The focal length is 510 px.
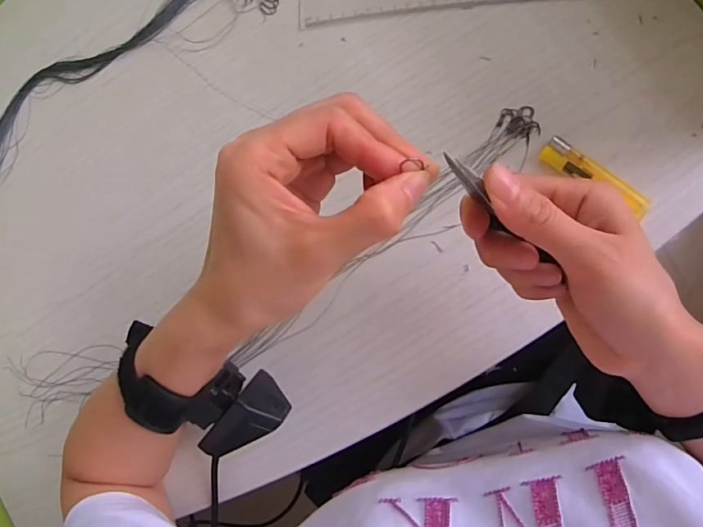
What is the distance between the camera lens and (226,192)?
19.4 cm

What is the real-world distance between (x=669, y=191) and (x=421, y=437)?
298mm

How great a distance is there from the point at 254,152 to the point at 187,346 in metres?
0.100

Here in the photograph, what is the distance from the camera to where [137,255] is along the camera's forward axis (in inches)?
14.56

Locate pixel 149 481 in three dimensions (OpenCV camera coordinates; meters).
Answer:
(-0.139, 0.155, 0.307)

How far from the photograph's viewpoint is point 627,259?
182mm

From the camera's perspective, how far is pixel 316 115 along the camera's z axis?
19.2 centimetres

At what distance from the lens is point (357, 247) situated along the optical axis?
0.188m

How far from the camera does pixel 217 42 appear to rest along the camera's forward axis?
37.2 centimetres

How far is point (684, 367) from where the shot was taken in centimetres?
19.9

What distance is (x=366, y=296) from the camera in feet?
1.086

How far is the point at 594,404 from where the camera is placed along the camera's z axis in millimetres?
286

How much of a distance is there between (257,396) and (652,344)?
20.6 centimetres

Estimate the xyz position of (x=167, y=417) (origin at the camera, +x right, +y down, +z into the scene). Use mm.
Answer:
(-101, 88, 258)

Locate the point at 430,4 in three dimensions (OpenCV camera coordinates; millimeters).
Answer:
(58, -193, 339)

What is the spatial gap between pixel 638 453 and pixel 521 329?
115 mm
